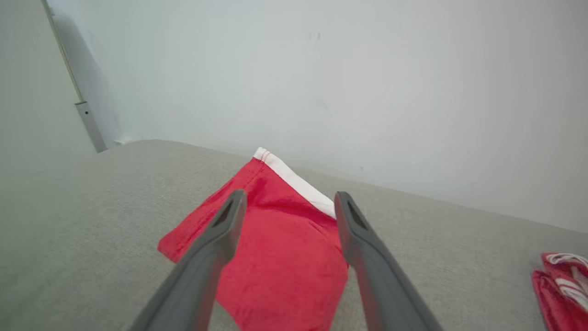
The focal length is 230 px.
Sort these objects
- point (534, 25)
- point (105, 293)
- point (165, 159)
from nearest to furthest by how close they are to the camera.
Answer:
point (105, 293) < point (534, 25) < point (165, 159)

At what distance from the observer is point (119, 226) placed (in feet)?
1.002

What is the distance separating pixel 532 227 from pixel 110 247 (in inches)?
22.77

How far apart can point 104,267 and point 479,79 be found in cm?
64.7

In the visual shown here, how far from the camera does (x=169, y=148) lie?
53.9 centimetres

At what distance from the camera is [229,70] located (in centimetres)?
60.0

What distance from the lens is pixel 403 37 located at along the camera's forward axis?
16.25 inches

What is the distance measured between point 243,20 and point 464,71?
0.482 m

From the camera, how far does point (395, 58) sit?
17.24 inches

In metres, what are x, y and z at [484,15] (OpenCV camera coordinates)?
(0.315, -0.248, 0.344)

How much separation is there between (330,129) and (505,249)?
0.398 metres

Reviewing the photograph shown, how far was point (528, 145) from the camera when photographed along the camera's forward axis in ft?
1.359

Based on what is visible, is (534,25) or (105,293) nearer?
(105,293)

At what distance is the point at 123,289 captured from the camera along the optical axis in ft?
0.745

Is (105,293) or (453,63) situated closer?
(105,293)

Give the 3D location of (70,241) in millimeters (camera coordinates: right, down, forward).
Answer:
(-298, 100, 289)

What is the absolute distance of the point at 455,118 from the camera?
1.461ft
